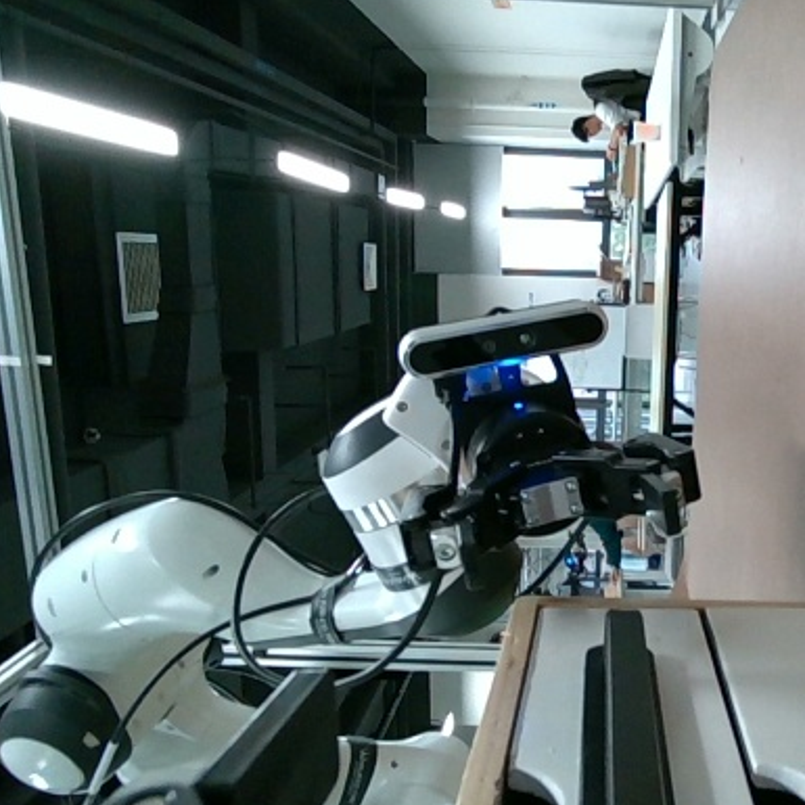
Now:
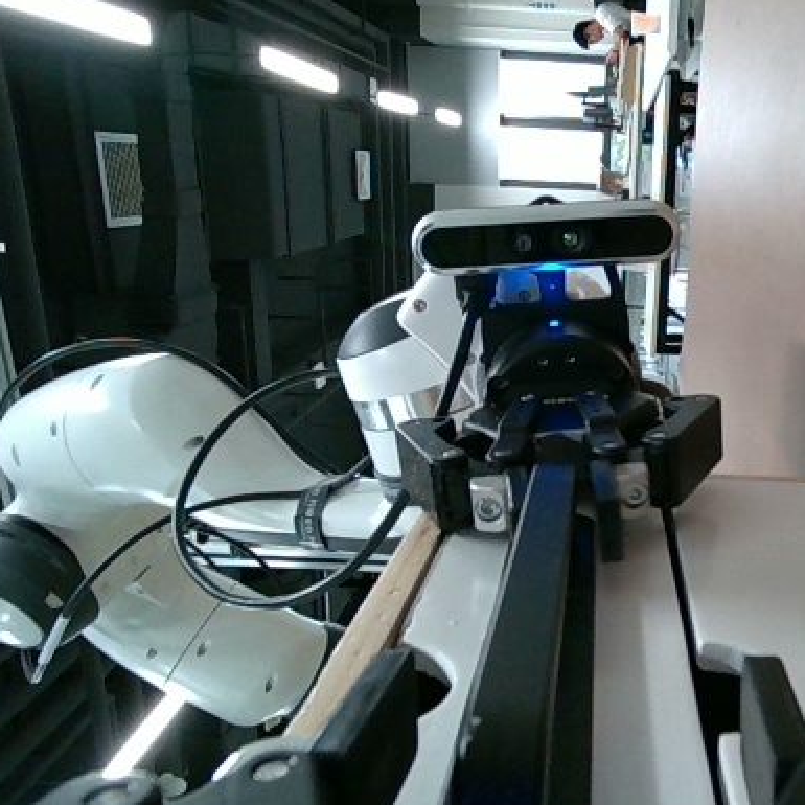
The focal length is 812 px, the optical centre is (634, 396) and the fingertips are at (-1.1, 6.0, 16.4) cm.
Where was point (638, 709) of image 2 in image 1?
out of view
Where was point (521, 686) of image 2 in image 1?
out of view
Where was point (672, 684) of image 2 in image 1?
[735, 802]
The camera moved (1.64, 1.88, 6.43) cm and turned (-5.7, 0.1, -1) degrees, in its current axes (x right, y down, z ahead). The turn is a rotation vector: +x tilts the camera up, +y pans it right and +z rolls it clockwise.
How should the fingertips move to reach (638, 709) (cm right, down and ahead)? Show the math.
Same point in image 1: out of view, so can't triangulate
Depth by eye ≈ 19.7 cm
Right of the camera = (x − centre x) × depth / focal length = (638 − 634) × 19.7 / 812 = 0.1 cm
Down from the camera = (y − centre y) × depth / focal length = (709 − 396) × 19.7 / 812 = 7.6 cm
Offset = (right, down, depth) − fingertips = (0.1, 7.6, 19.7) − (-1.1, 6.0, 16.4) = (1.2, 1.6, 3.3) cm
Between the fingers? no
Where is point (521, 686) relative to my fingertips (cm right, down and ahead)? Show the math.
Same point in image 1: out of view, so can't triangulate
Depth by eye ≈ 14.3 cm
Right of the camera = (x − centre x) × depth / focal length = (521 − 634) × 14.3 / 812 = -2.0 cm
Down from the camera = (y − centre y) × depth / focal length = (686 − 396) × 14.3 / 812 = 5.1 cm
Offset = (right, down, depth) − fingertips = (-2.0, 5.1, 14.3) − (-1.1, 6.0, 16.4) = (-0.9, -0.9, -2.1) cm
Between the fingers? maybe
